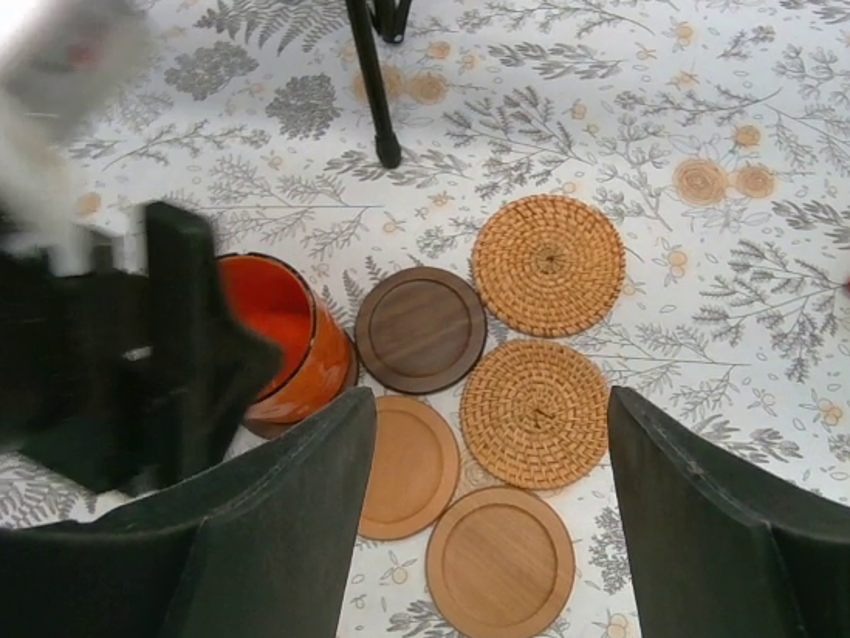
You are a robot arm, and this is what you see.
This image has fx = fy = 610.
1. How broad is the dark brown coaster at (x=421, y=329)?
about 8.8 cm
2. Estimate depth: the orange-brown wood coaster at (x=418, y=460).
about 38.5 cm
